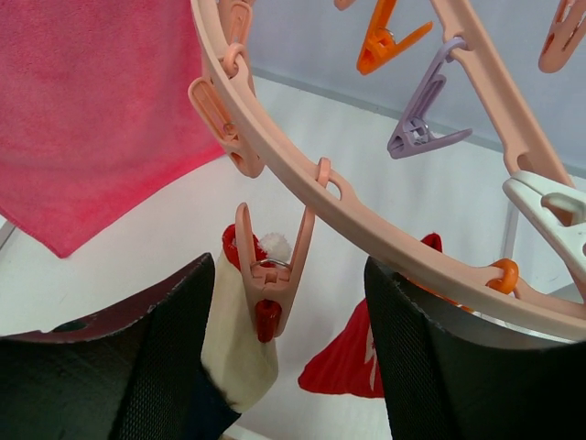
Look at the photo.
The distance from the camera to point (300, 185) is 121 mm.
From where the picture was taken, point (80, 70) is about 307 mm away.
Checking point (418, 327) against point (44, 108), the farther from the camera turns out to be point (44, 108).
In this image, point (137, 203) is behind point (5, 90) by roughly 173 mm.
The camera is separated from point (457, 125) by 577 mm.
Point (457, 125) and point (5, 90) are 577 mm apart.
